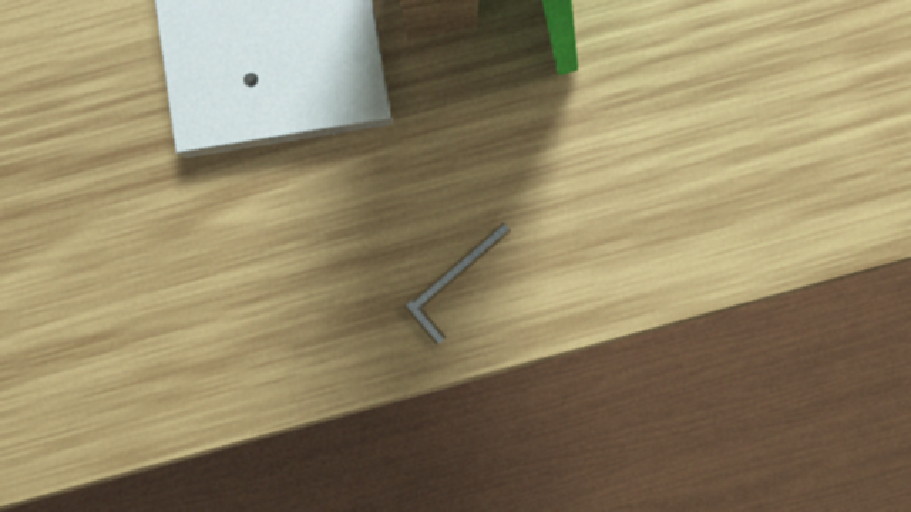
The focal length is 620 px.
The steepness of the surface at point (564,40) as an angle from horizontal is 90°.
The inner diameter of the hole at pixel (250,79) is 7 mm.
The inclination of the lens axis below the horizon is 86°.
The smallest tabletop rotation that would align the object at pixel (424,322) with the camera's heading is 49°.
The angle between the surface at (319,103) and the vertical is 90°.
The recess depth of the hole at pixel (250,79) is 8 mm.
